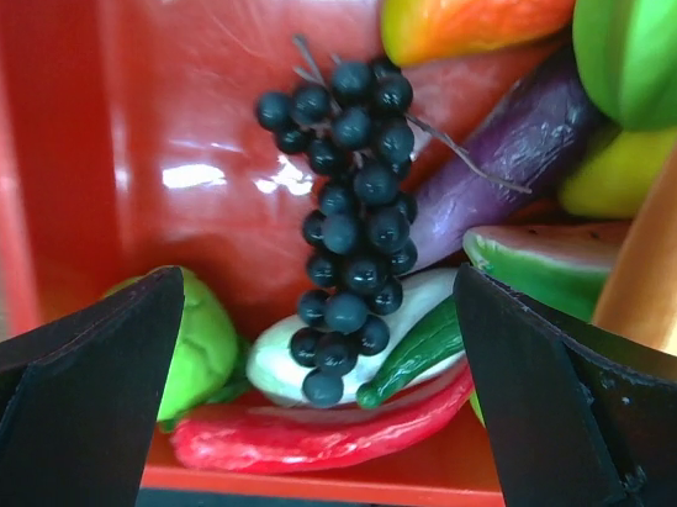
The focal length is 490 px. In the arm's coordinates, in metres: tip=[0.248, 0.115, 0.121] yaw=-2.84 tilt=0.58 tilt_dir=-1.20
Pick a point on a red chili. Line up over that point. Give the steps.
Red chili: at (260, 439)
Spot straight below the gripper: (324, 226)
Offset right in the image ≈ -0.027 m
Offset up in the image ≈ -0.093 m
Image right, in the arm's axes = (cos(yaw), sin(yaw)) = (cos(-2.84), sin(-2.84)) = (-0.955, -0.297)
Image up, in the arm's axes = (-sin(yaw), cos(yaw)) = (0.297, -0.955)
Move = offset right · image right + offset up · image up = -0.027 · (-0.955, -0.297) + (-0.093) · (0.297, -0.955) = (-0.002, 0.097) m
Target = tip + move = (0.248, 0.115) + (-0.002, 0.097) = (0.246, 0.212) m
Length of the move = √((-0.002)² + 0.097²) = 0.097 m
Lined up already (within 0.02 m)? 0.097 ≥ 0.02, so no
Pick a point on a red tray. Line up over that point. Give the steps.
Red tray: at (123, 38)
Spot straight below the gripper: (324, 226)
Offset right in the image ≈ -0.097 m
Offset up in the image ≈ 0.075 m
Image right, in the arm's axes = (cos(yaw), sin(yaw)) = (cos(-2.84), sin(-2.84)) = (-0.955, -0.297)
Image up, in the arm's axes = (-sin(yaw), cos(yaw)) = (0.297, -0.955)
Move = offset right · image right + offset up · image up = -0.097 · (-0.955, -0.297) + 0.075 · (0.297, -0.955) = (0.115, -0.043) m
Target = tip + move = (0.248, 0.115) + (0.115, -0.043) = (0.363, 0.072) m
Length of the move = √(0.115² + (-0.043)²) = 0.123 m
Lined up already (within 0.02 m)? 0.123 ≥ 0.02, so no
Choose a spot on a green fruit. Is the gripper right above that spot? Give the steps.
Green fruit: at (639, 19)
Spot straight below the gripper: (324, 226)
Offset right in the image ≈ 0.094 m
Offset up in the image ≈ 0.076 m
Image right, in the arm's axes = (cos(yaw), sin(yaw)) = (cos(-2.84), sin(-2.84)) = (-0.955, -0.297)
Image up, in the arm's axes = (-sin(yaw), cos(yaw)) = (0.297, -0.955)
Move = offset right · image right + offset up · image up = 0.094 · (-0.955, -0.297) + 0.076 · (0.297, -0.955) = (-0.067, -0.100) m
Target = tip + move = (0.248, 0.115) + (-0.067, -0.100) = (0.181, 0.015) m
Length of the move = √((-0.067)² + (-0.100)²) = 0.120 m
Lined up (within 0.02 m)? 0.120 ≥ 0.02, so no
